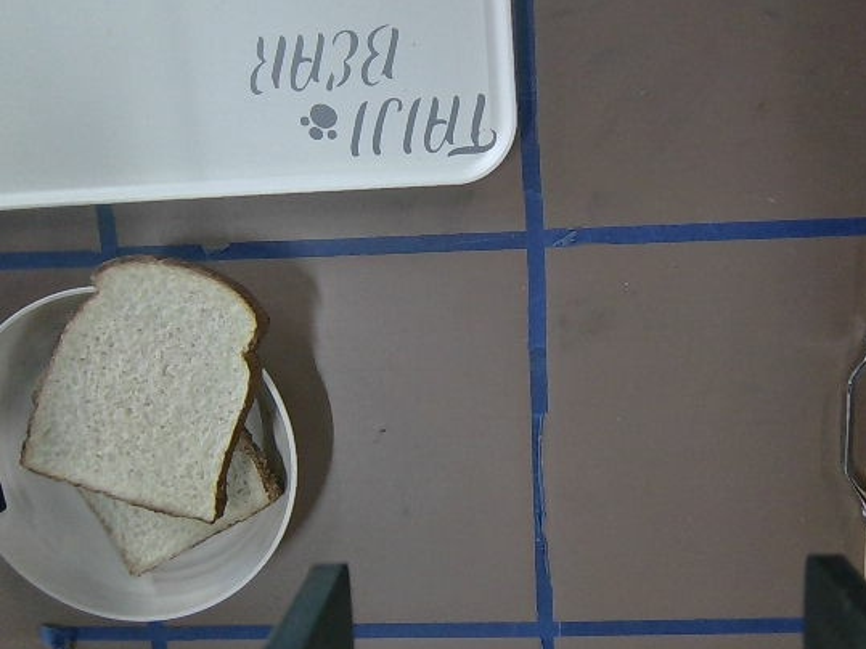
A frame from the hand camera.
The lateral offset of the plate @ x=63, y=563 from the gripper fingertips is 291 mm left.
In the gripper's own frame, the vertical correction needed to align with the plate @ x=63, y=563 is 125 mm down.
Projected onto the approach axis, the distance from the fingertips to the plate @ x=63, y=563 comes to 283 mm.
